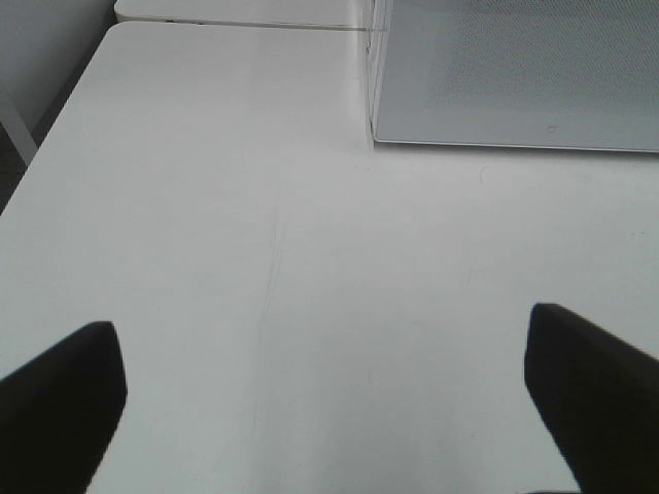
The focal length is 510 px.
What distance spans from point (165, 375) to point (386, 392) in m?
0.162

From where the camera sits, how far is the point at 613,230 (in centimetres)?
47.2

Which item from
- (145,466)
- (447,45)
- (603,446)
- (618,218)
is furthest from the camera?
(618,218)

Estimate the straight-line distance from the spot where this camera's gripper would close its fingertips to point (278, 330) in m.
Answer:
0.286

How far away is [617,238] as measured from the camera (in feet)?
1.527

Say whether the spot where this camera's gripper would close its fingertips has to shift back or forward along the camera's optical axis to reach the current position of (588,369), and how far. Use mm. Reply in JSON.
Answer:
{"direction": "back", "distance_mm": 24}

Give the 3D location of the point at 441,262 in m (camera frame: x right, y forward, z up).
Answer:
(0.099, 0.445, -0.034)

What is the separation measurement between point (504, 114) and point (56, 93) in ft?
1.758

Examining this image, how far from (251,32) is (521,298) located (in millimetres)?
490

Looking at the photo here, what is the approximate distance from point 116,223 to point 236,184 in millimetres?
115

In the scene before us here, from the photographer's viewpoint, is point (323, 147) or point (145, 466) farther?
point (323, 147)

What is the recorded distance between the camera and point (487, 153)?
1.759ft

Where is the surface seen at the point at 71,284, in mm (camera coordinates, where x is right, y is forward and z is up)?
(-211, 423, -50)

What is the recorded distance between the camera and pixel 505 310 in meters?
0.415

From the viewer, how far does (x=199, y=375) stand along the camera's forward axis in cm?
37.4

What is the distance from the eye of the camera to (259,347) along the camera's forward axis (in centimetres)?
39.0

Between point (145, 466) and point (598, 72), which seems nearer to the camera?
point (145, 466)

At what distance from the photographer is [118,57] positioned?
64.3 centimetres

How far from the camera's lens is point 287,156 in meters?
0.528

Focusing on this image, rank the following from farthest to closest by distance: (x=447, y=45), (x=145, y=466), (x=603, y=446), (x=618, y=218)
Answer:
1. (x=618, y=218)
2. (x=447, y=45)
3. (x=145, y=466)
4. (x=603, y=446)

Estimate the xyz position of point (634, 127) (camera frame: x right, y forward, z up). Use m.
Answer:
(0.302, 0.504, 0.096)

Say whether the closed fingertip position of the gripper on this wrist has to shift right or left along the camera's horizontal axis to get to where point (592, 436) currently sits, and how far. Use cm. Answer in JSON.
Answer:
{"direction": "right", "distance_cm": 5.0}

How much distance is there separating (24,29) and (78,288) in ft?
1.142

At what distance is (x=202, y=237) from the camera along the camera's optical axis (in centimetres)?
45.8

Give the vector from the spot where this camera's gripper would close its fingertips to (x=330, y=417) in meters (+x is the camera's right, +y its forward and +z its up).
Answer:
(0.002, 0.235, -0.103)

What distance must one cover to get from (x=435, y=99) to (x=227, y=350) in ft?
0.961
